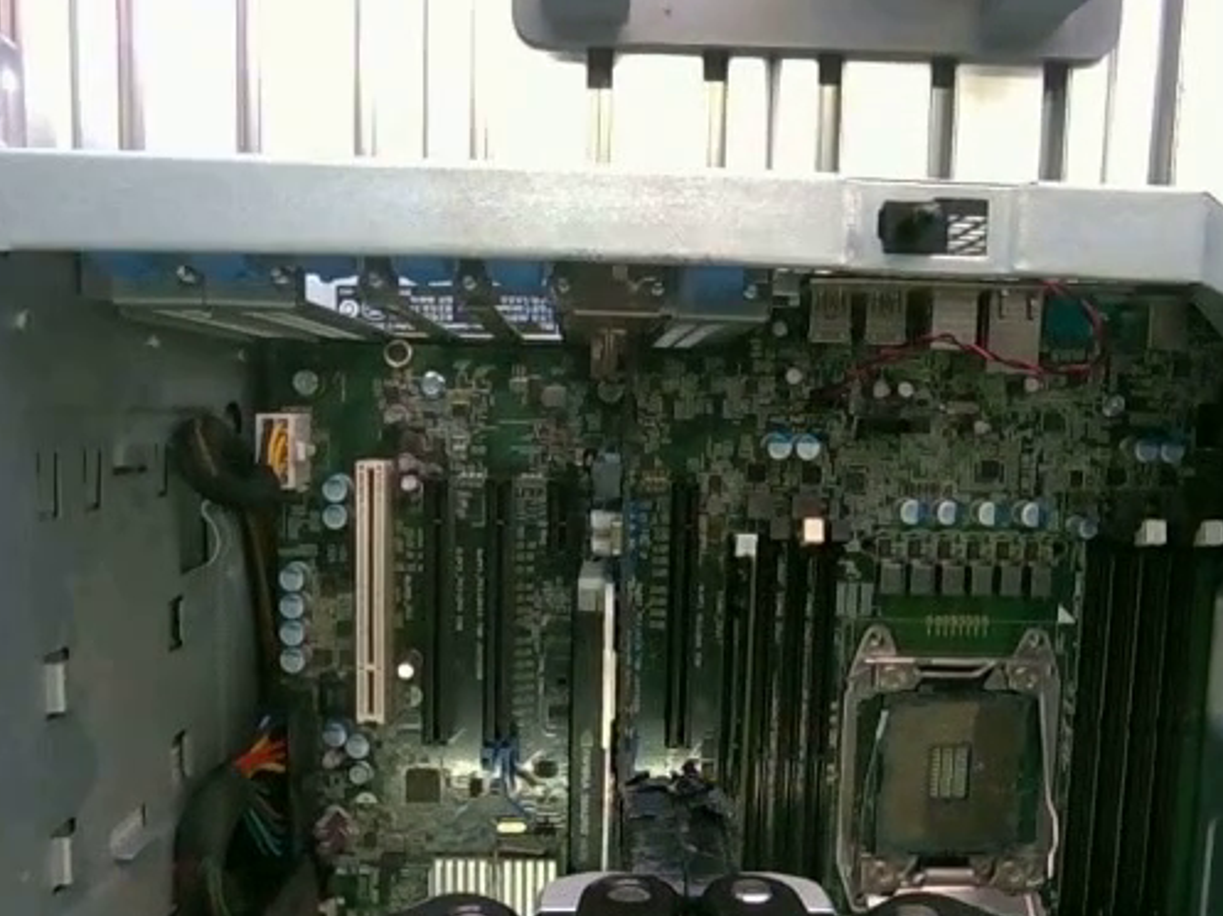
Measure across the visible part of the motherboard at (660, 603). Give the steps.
Physical size ≈ 27.3 cm
Edges: (282, 610), (1086, 596)
Size in the image = √((1086 − 282)² + (610 − 596)²) = 804 px
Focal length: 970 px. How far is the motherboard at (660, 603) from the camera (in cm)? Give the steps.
Distance from the camera = focal length × physical size / size in the image = 970 × 27.3 / 804 = 32.9 cm
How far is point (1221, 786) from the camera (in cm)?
33.3
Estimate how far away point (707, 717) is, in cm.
33.3
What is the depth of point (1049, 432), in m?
0.328
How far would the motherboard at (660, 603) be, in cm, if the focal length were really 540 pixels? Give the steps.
Distance from the camera = focal length × physical size / size in the image = 540 × 27.3 / 804 = 18.3 cm
